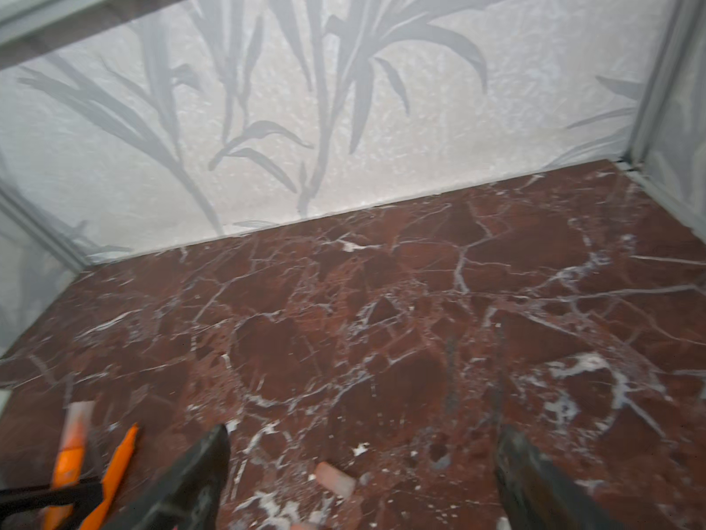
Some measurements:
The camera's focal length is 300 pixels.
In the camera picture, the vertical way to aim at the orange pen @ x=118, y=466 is down.
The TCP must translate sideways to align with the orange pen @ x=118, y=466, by 26.5 cm to the left.
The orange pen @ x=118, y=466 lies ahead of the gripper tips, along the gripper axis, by 14.3 cm.
